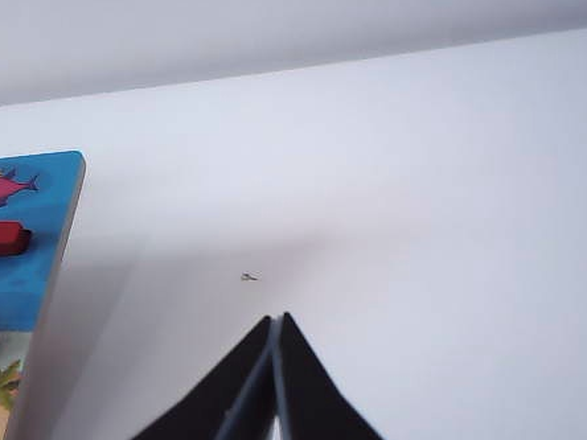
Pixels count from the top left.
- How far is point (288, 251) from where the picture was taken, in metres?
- Point (288, 251) sits 0.310 m from the camera.
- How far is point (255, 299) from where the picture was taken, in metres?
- From the lens, point (255, 299) is about 0.283 m away.
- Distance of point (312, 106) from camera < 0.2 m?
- No
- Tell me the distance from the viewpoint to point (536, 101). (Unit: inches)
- In camera coordinates, point (536, 101) has a depth of 16.3 in.
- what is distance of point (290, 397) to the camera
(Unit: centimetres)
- The estimated depth of point (290, 397) from the camera is 8.2 cm.
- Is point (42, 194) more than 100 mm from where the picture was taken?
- Yes
